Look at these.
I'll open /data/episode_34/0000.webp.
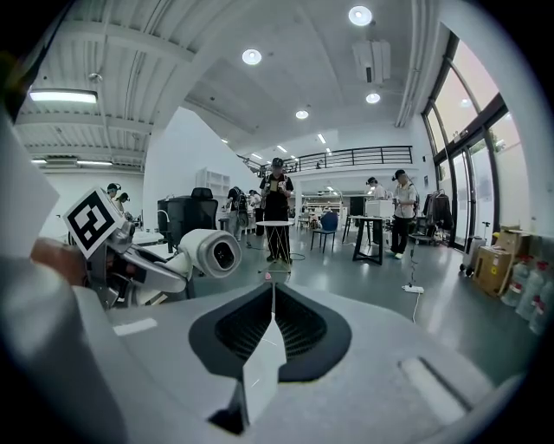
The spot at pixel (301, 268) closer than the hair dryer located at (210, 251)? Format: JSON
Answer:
{"result": false}
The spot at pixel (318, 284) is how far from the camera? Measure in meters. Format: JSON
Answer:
{"result_m": 1.32}
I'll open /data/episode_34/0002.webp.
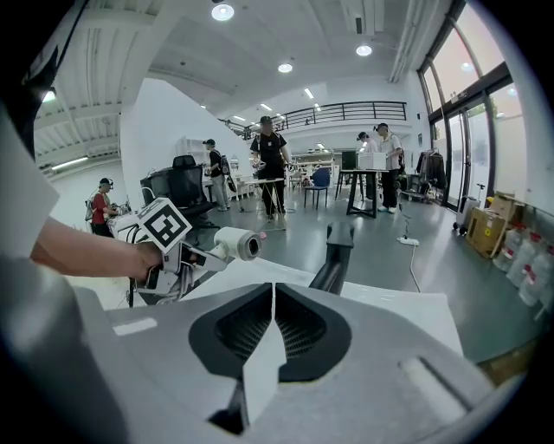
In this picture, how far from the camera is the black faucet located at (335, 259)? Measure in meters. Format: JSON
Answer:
{"result_m": 0.19}
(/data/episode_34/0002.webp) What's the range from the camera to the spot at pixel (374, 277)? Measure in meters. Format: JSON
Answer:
{"result_m": 0.78}
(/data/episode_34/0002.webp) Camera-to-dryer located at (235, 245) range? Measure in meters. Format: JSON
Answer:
{"result_m": 0.28}
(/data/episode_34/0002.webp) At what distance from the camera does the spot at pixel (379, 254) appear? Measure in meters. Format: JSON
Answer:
{"result_m": 0.99}
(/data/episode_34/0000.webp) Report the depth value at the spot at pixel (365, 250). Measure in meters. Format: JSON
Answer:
{"result_m": 2.41}
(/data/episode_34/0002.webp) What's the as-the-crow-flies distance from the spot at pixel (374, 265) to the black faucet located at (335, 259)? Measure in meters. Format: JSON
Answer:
{"result_m": 1.04}
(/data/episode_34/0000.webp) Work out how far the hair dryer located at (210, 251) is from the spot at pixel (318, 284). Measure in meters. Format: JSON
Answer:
{"result_m": 1.45}
